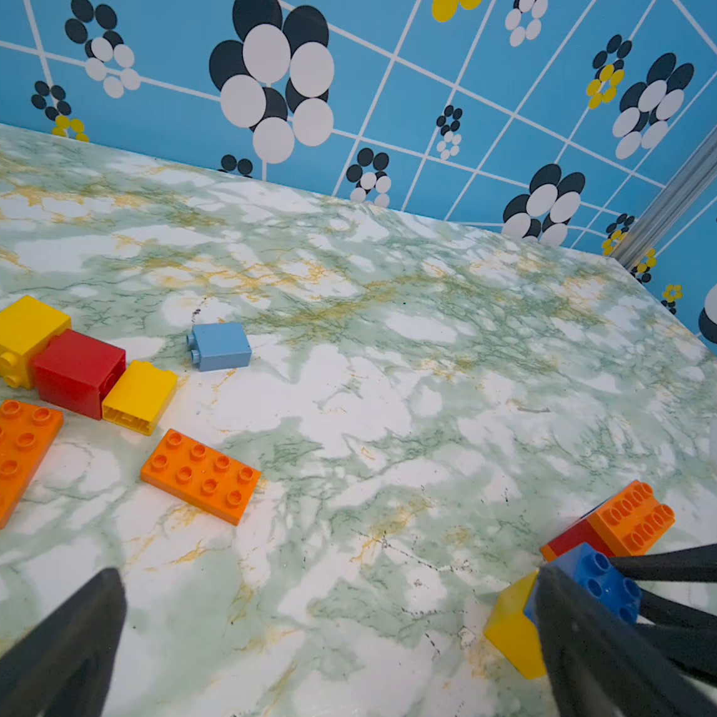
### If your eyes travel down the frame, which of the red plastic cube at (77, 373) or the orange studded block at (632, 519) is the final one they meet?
the orange studded block

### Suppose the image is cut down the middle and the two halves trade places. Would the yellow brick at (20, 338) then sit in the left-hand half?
no

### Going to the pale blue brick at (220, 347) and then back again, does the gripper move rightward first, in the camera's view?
no

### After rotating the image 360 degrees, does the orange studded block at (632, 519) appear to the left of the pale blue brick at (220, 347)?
no

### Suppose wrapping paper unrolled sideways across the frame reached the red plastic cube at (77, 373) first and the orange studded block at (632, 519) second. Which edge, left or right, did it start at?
left

